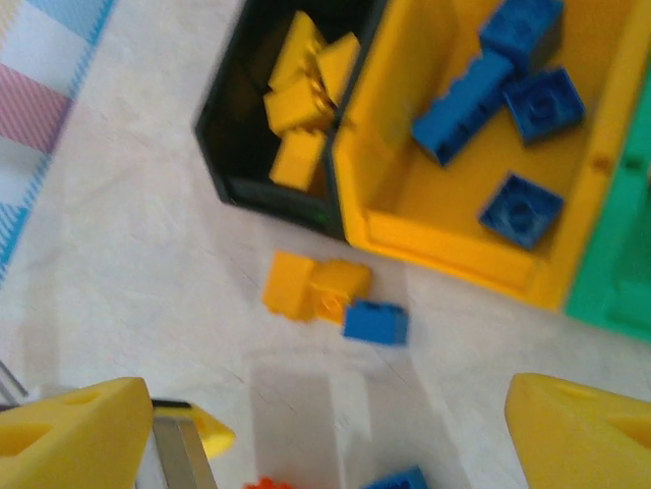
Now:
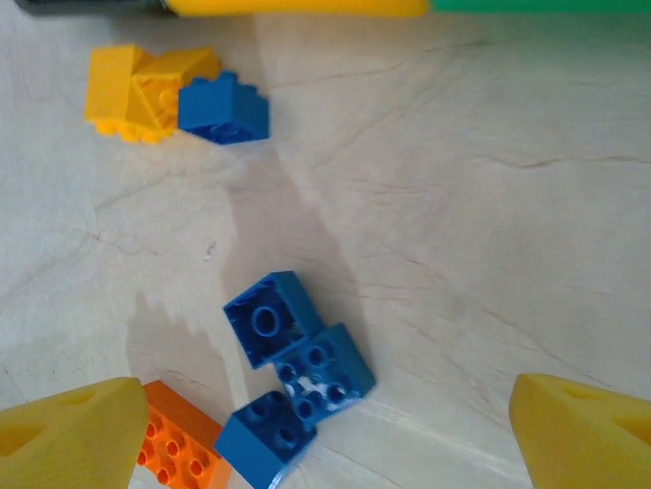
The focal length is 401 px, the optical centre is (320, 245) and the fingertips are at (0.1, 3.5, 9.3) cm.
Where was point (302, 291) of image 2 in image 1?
[425, 486]
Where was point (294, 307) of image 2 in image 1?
out of view
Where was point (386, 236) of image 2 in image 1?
[501, 457]
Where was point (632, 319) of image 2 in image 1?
out of view
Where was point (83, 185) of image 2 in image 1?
[235, 335]
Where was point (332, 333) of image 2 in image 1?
out of view
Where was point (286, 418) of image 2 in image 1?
out of view
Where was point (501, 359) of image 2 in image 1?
out of view
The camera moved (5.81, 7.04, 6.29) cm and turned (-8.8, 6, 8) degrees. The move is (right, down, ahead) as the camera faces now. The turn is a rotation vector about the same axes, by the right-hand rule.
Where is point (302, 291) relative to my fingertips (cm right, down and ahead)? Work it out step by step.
Match in image 1: (425, 486)
Lens distortion: small
Corrected for the turn = (425, 486) rotated by (8.8, -6, -8) degrees = (401, 392)
Parallax in y = 392 - 291 = 101 px
Pixels from centre = 392 - 245 = 147 px
Depth = (focal length * move down - pixels from centre * move ahead) / parallax = (401 * 7.04 - 147 * 6.29) / 101 = (2823.04 - 924.63) / 101 = 1898.41 / 101 = 18.8 cm
Right of the camera = (x - centre x) * depth / focal length = (302 - 320) * 18.8 / 401 = -0.8 cm
Down from the camera = (y - centre y) * depth / focal length = (291 - 245) * 18.8 / 401 = 2.2 cm
Offset = (right, down, depth) - fingertips = (-0.8, 2.2, 18.8) - (0.1, 3.5, 9.3) = (-0.9, -1.3, 9.5) cm
Would closing now pinch that exact spot? no
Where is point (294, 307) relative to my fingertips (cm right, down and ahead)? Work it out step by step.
Match in image 1: out of view, so can't triangulate
Depth by eye: about 16.7 cm
Right of the camera = (x - centre x) * depth / focal length = (294 - 320) * 16.7 / 401 = -1.1 cm
Down from the camera = (y - centre y) * depth / focal length = (307 - 245) * 16.7 / 401 = 2.6 cm
Offset = (right, down, depth) - fingertips = (-1.1, 2.6, 16.7) - (0.1, 3.5, 9.3) = (-1.2, -0.9, 7.4) cm
Would closing now pinch that exact spot? no
